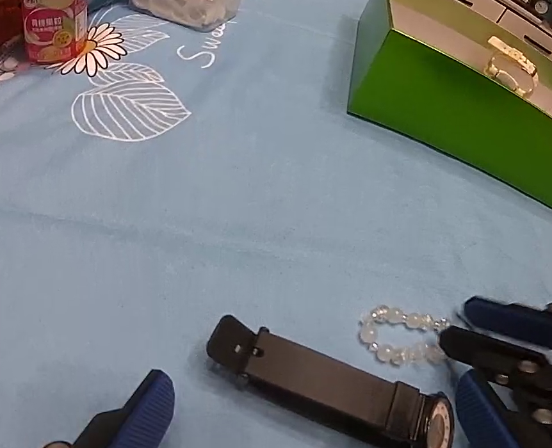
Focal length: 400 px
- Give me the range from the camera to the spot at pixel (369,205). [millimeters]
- around 220mm
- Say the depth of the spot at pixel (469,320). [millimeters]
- around 186mm
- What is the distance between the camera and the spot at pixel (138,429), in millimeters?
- around 88mm
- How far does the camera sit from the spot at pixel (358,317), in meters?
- around 0.175m
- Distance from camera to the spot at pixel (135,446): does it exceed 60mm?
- yes
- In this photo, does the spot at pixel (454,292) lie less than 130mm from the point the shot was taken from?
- no
